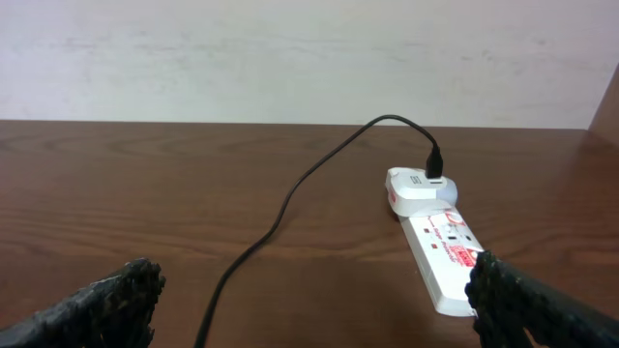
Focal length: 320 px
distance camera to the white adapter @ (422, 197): 12.9 inches.
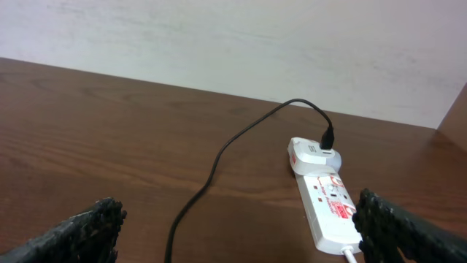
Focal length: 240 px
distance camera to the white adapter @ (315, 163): 13.2 inches.
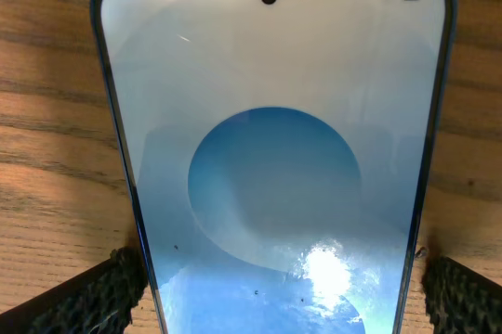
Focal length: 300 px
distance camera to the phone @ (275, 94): 2.6 inches.
